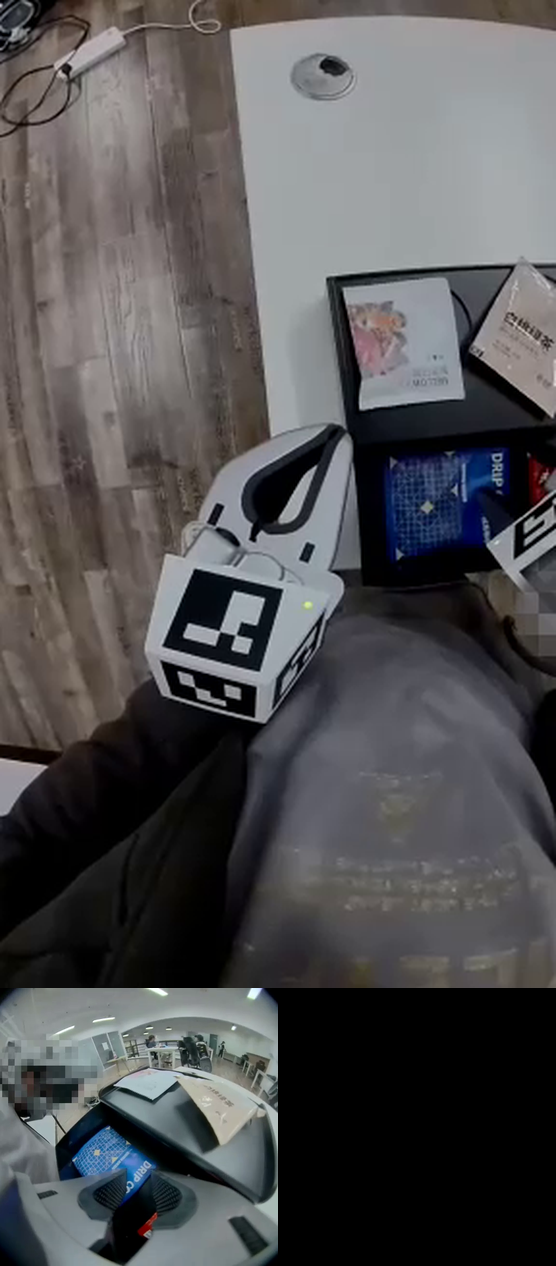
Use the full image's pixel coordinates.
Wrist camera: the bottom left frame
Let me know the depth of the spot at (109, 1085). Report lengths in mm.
134
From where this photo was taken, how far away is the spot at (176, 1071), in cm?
13.2
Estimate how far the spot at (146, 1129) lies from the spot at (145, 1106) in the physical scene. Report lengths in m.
0.030
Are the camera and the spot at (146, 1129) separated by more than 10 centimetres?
no
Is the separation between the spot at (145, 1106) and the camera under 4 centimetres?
no
